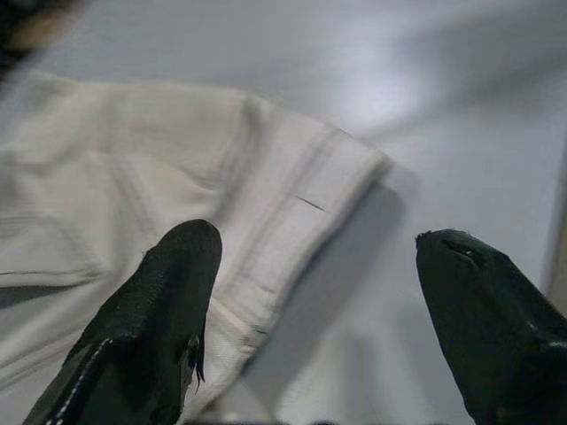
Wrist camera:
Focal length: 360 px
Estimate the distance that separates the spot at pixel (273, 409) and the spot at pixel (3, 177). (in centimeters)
25.0
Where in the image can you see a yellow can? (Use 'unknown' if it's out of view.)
unknown
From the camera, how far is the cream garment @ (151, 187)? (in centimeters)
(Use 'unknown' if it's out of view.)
21.9
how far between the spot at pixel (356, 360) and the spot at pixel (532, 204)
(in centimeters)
9.8
